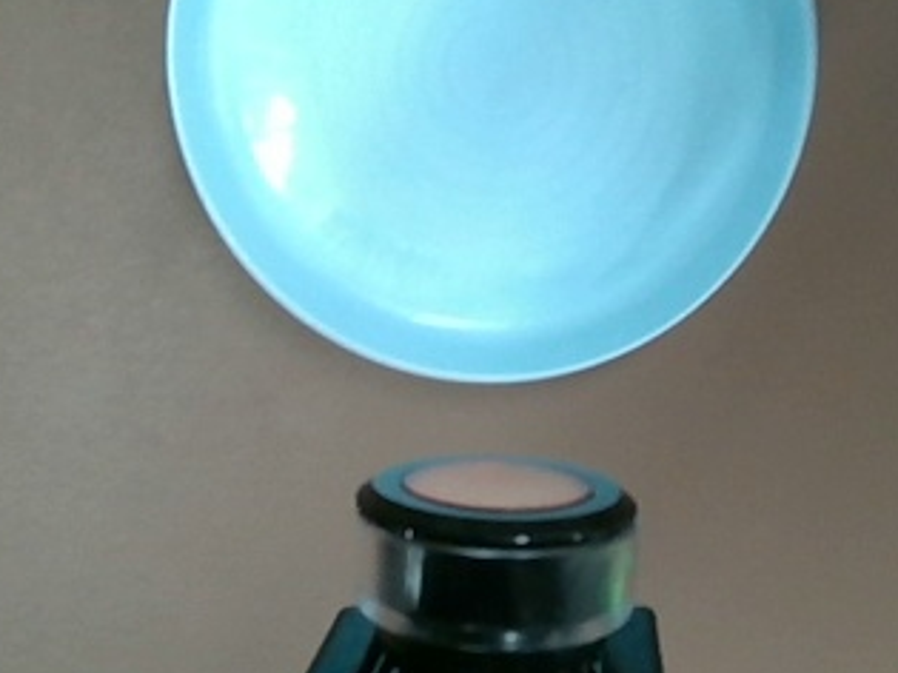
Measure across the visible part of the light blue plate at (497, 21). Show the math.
True span ≈ 18.4 cm
Opposite edges: (169, 49), (813, 49)
Span in the image = 813 - 169 = 644 px
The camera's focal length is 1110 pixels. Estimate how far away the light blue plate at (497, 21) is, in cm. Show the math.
Depth = focal length · true span / span in the image = 1110 · 18.4 / 644 = 31.7 cm
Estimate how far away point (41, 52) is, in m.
0.313
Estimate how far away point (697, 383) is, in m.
0.366
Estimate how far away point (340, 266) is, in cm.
33.2
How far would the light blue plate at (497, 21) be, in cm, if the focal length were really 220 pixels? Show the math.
Depth = focal length · true span / span in the image = 220 · 18.4 / 644 = 6.3 cm
